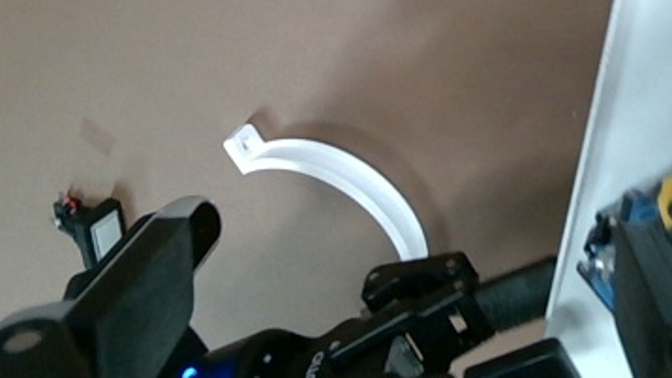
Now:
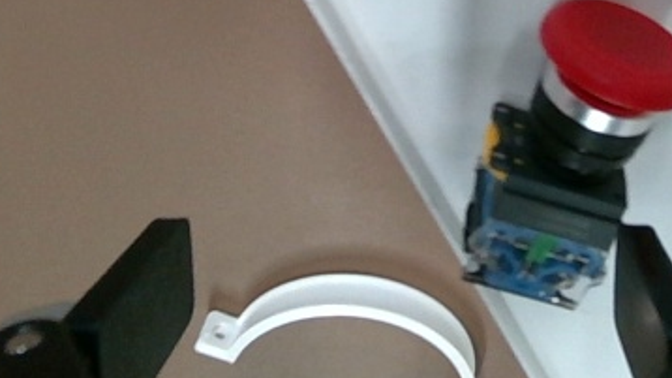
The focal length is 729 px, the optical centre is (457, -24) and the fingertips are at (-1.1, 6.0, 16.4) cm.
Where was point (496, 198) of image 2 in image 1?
[645, 233]
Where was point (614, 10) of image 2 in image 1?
out of view
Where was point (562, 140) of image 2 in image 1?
out of view
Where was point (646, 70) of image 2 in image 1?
out of view
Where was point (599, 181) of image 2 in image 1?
out of view
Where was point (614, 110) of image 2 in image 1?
out of view
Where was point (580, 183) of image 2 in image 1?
out of view
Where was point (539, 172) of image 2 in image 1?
out of view
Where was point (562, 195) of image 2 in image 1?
out of view
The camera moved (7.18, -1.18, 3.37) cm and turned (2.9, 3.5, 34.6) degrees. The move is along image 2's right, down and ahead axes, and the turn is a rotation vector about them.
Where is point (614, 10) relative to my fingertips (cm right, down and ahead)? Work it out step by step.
Same point in image 1: out of view, so can't triangulate
Depth by eye ≈ 18.4 cm
Right of the camera = (x - centre x) × depth / focal length = (614 - 457) × 18.4 / 729 = 4.0 cm
Down from the camera = (y - centre y) × depth / focal length = (10 - (-24)) × 18.4 / 729 = 0.9 cm
From the fingertips = (right, down, depth) - fingertips = (4.0, 0.9, 18.4) - (-1.1, 6.0, 16.4) = (5.1, -5.1, 2.0) cm
Between the fingers? no
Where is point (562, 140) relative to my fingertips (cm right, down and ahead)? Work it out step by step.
Same point in image 1: out of view, so can't triangulate
Depth by eye ≈ 17.5 cm
Right of the camera = (x - centre x) × depth / focal length = (562 - 457) × 17.5 / 729 = 2.5 cm
Down from the camera = (y - centre y) × depth / focal length = (140 - (-24)) × 17.5 / 729 = 3.9 cm
From the fingertips = (right, down, depth) - fingertips = (2.5, 3.9, 17.5) - (-1.1, 6.0, 16.4) = (3.6, -2.1, 1.1) cm
Between the fingers? no
